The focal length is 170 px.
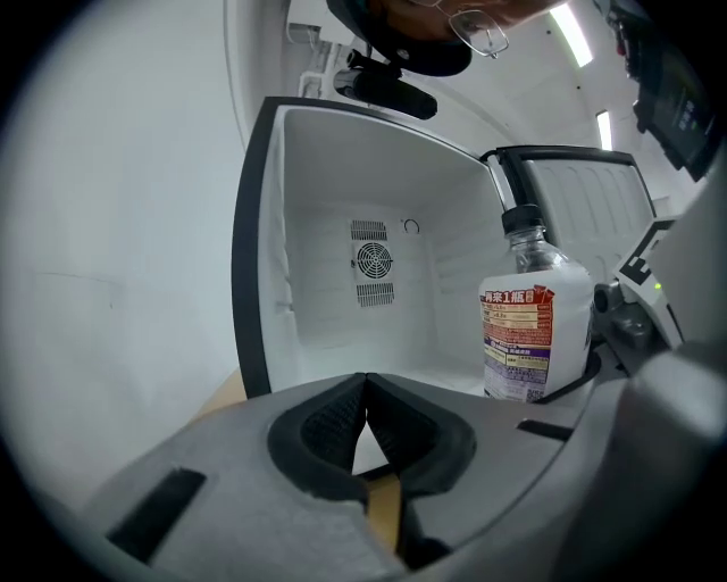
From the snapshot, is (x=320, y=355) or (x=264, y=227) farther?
(x=320, y=355)

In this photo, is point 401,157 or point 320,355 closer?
point 401,157

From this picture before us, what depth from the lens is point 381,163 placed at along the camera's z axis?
0.824 ft

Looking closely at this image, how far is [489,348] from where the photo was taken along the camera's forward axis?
110 millimetres

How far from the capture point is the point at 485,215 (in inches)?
11.00

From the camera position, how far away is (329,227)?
1.159 ft

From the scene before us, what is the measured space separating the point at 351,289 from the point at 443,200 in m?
0.303

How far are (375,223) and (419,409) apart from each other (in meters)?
0.391

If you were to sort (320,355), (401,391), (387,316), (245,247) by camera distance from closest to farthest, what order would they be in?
(401,391)
(245,247)
(320,355)
(387,316)

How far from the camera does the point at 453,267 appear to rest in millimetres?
372

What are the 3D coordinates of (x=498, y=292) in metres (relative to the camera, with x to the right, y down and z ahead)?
(0.088, 0.001, 0.096)

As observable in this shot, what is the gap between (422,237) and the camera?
43.0 cm

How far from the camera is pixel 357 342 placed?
1.160 feet

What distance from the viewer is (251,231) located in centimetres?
11.8

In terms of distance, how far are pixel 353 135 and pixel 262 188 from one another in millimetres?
162

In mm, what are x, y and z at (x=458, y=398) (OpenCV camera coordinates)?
(42, 49, 65)

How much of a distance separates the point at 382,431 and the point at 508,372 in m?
0.090
